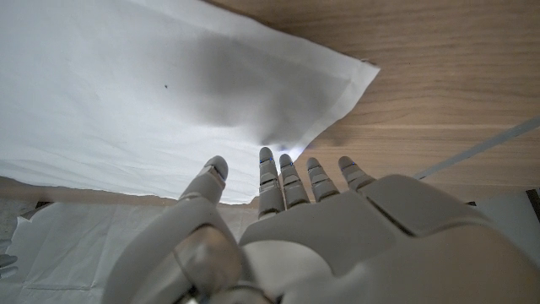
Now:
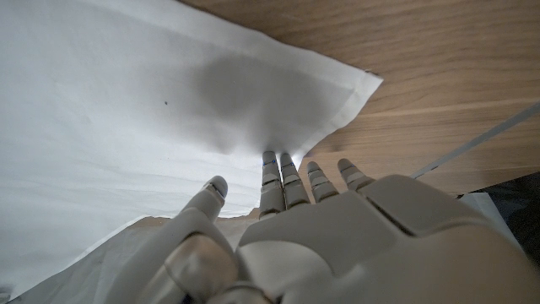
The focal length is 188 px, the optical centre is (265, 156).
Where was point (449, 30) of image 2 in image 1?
[423, 65]
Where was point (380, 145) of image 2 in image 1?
[370, 153]
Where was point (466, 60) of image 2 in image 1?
[440, 89]
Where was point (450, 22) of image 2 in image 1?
[423, 59]
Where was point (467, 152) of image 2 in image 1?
[451, 166]
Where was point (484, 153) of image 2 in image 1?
[468, 169]
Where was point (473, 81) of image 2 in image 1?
[449, 106]
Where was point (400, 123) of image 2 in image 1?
[386, 135]
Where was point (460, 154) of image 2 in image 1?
[445, 168]
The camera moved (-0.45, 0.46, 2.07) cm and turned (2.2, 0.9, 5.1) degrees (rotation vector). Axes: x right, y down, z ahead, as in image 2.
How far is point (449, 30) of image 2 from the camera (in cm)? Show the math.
In image 1: (423, 65)
Lens distortion: small, but non-square pixels can throw off triangulation
Depth by eye ~ 9.3 cm
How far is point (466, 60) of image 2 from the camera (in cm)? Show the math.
In image 1: (440, 89)
Lens distortion: small, but non-square pixels can throw off triangulation
Depth by eye ~ 10.7 cm
